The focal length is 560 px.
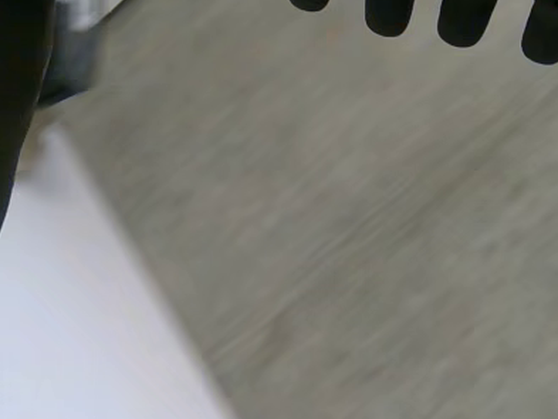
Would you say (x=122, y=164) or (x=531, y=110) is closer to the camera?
(x=531, y=110)

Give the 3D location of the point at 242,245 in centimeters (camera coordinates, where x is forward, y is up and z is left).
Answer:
(71.2, -4.6, 4.7)

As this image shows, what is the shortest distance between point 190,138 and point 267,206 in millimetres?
165

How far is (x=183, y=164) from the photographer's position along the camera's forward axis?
0.79 m

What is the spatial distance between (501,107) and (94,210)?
1.848 feet

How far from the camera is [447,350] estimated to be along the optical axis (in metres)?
0.58

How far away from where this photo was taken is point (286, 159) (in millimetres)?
730

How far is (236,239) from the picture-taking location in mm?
717

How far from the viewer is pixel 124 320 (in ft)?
2.13

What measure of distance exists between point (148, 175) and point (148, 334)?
0.24 metres

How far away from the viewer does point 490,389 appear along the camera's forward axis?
0.56m

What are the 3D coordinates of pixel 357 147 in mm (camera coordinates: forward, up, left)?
(702, 77, -98)

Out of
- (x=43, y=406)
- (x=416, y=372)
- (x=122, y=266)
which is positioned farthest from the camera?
(x=122, y=266)

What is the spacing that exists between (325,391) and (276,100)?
1.265 feet

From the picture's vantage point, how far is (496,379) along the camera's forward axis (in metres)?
0.56

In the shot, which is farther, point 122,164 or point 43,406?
point 122,164

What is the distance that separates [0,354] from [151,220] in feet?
1.21

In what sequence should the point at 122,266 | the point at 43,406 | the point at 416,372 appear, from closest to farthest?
the point at 43,406, the point at 416,372, the point at 122,266

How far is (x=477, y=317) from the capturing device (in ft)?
1.92

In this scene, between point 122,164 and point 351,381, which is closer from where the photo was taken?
point 351,381

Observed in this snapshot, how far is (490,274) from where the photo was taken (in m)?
0.60

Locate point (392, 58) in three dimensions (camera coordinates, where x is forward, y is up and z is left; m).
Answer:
(0.726, 0.193, -0.146)

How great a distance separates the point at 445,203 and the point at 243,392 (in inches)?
12.60
